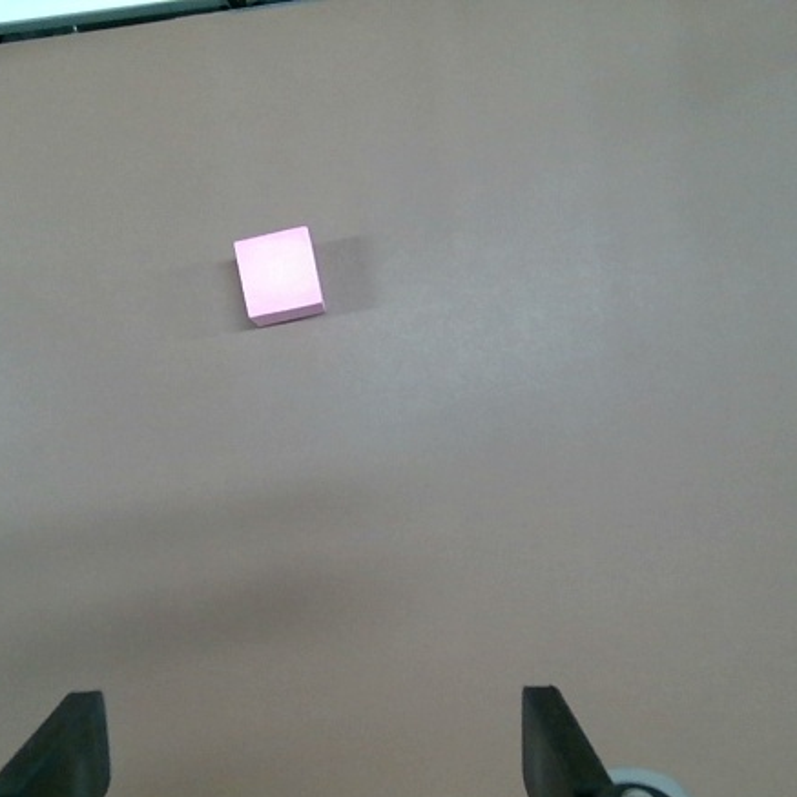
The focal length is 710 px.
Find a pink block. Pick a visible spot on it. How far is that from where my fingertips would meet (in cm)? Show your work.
Where the fingertips would meet: at (317, 697), depth ≈ 16.4 cm
Pink block: at (276, 263), depth ≈ 55.8 cm
Forward = object depth - fingertip depth = 55.8 - 16.4 = 39.4 cm
Right of the fingertips ≈ -5.8 cm
Down from the fingertips ≈ -20.0 cm
Straight-line distance = √(forward² + right² + down²) = √(39.4² + (-5.8)² + (-20.0)²) = 44.6 cm
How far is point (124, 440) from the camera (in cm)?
62.5
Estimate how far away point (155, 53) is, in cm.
60.3
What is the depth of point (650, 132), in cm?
60.4
